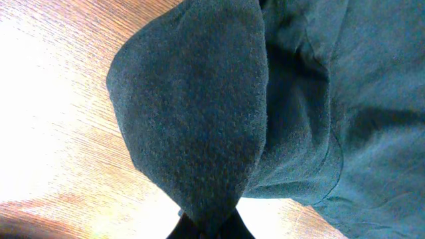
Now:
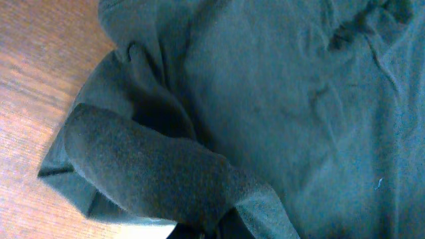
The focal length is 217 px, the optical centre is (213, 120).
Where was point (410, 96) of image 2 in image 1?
out of view
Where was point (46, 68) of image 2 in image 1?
out of view
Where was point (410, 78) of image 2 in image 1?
out of view
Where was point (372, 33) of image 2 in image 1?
out of view
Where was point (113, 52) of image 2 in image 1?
out of view
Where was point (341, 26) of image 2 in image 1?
out of view
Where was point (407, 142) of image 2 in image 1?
out of view
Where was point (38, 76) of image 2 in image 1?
out of view
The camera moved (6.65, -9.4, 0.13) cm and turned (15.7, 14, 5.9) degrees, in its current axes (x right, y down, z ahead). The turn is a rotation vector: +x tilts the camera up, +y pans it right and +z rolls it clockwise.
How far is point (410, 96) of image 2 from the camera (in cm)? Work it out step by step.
Same point in image 1: out of view, so can't triangulate
Estimated depth: about 28.8 cm
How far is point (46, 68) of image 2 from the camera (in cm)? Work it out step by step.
Same point in image 1: out of view, so can't triangulate
Estimated depth: about 14.5 cm
